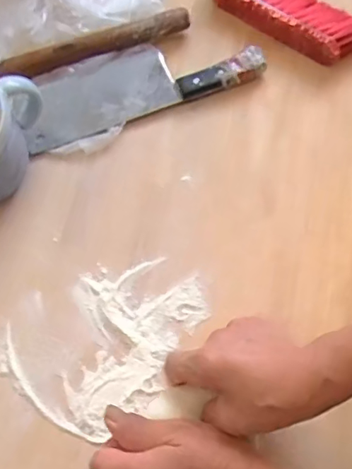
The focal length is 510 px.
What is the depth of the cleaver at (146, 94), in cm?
56.0
